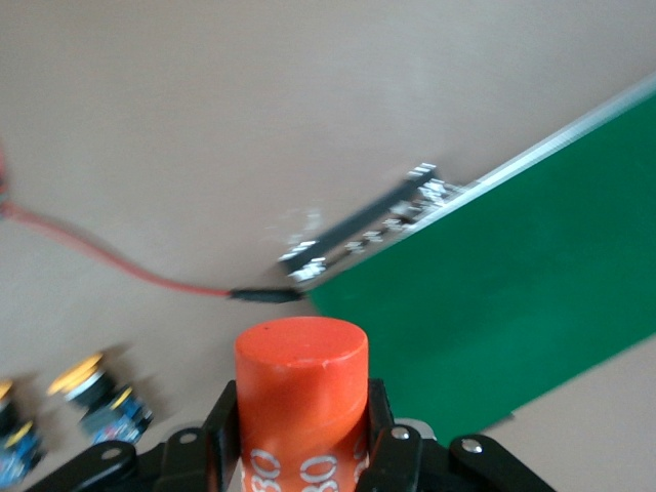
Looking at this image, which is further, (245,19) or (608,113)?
(245,19)

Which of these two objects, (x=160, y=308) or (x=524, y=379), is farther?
(x=160, y=308)

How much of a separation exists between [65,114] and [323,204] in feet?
0.686

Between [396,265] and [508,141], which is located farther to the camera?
[508,141]

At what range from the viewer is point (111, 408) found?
12.39 inches

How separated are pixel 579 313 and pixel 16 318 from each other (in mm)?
432

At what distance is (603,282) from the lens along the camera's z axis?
0.255m

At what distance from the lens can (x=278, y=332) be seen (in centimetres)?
14.5

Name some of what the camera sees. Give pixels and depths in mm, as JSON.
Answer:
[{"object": "orange cylinder", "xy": [303, 373], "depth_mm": 119}]

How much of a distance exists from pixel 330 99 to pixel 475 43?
0.382ft

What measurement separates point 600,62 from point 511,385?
252 millimetres

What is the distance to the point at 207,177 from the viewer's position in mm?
311

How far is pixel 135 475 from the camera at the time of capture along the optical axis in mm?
105

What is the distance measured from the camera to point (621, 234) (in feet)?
0.820

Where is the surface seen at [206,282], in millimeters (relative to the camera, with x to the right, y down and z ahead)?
(-102, 26, 326)

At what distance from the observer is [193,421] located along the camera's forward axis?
34.9 centimetres

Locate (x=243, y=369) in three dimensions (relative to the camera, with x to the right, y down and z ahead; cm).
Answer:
(-2.8, 3.8, 12.7)

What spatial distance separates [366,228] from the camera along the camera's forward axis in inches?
10.45
